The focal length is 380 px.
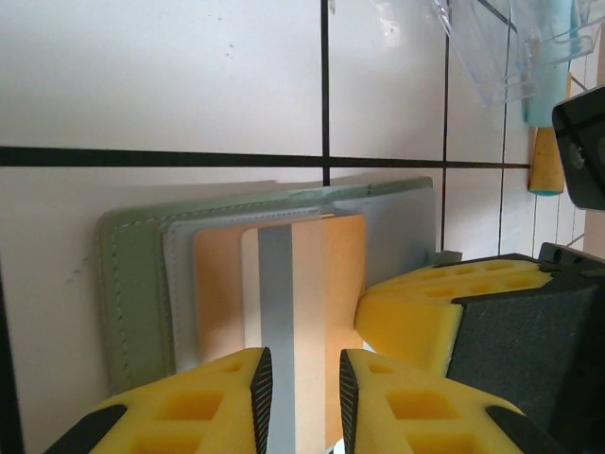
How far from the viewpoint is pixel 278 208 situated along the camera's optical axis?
0.116 metres

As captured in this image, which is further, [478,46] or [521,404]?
[478,46]

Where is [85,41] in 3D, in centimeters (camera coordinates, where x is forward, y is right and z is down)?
(8.0, -4.7, -4.1)

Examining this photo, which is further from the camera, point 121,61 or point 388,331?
point 388,331

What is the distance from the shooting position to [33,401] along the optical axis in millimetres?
79

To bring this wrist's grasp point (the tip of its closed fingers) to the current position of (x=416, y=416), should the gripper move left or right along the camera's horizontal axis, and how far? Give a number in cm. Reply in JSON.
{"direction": "right", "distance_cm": 2.1}

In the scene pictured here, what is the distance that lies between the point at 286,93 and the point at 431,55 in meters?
0.105

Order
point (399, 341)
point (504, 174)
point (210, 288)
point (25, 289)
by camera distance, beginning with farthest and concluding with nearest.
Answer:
point (504, 174)
point (399, 341)
point (210, 288)
point (25, 289)

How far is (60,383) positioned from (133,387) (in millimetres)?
16

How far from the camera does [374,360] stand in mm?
82

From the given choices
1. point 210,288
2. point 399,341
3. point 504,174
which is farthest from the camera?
point 504,174

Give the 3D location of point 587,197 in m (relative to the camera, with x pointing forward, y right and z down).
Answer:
(0.148, 0.114, -0.013)

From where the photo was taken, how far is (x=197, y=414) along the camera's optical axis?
0.234 ft

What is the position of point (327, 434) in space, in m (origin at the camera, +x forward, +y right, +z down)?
(0.137, 0.010, 0.076)

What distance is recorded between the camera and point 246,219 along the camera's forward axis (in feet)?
0.347

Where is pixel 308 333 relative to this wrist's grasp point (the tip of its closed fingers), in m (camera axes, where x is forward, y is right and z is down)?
(0.031, 0.001, 0.001)

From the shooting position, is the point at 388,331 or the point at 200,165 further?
the point at 388,331

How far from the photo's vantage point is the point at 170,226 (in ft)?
0.293

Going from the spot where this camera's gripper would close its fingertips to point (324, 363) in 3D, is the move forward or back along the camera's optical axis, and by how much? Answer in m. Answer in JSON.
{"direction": "forward", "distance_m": 0.038}

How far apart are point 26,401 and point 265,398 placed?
0.164ft

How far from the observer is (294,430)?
0.407 feet

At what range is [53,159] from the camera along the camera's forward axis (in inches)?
3.06

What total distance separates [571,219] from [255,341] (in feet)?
1.714

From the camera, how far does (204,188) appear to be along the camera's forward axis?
0.339 ft

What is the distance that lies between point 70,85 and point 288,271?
2.90 inches

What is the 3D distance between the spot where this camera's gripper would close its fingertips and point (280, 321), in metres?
0.024

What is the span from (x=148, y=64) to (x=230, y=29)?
0.092 feet
